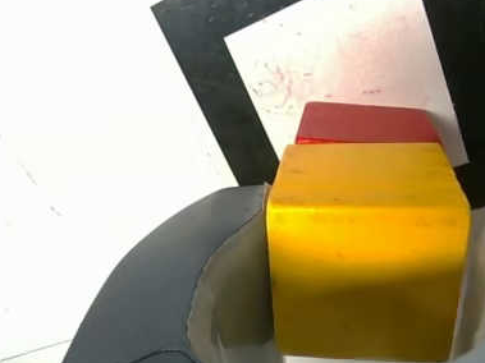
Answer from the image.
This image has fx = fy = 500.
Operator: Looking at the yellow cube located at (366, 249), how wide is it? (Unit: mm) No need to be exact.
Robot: 38 millimetres
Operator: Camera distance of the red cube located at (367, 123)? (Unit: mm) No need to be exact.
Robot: 151 millimetres
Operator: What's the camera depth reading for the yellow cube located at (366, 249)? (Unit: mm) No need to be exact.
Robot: 98 millimetres
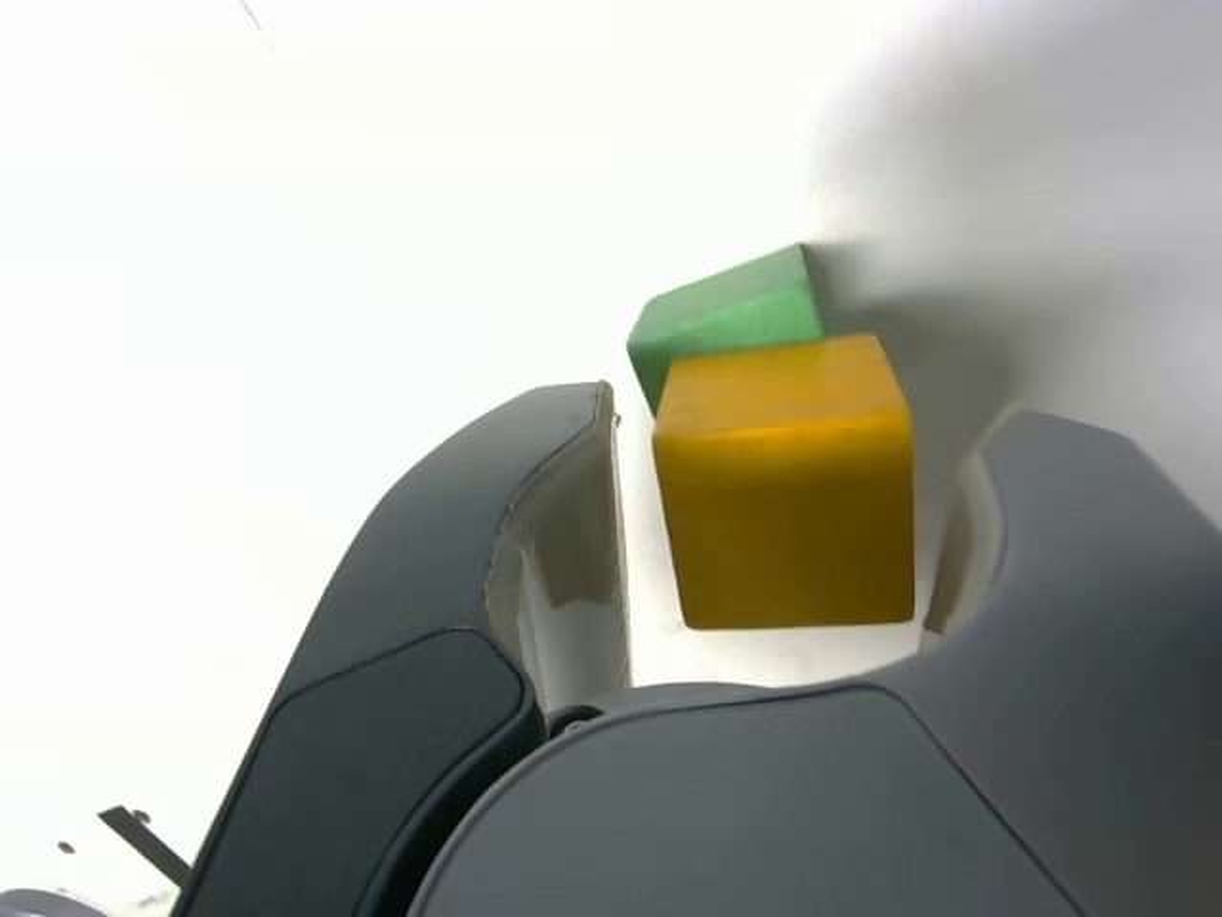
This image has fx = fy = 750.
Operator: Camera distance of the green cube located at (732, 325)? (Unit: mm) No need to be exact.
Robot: 151 millimetres
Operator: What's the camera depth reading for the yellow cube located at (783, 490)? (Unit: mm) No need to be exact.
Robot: 116 millimetres
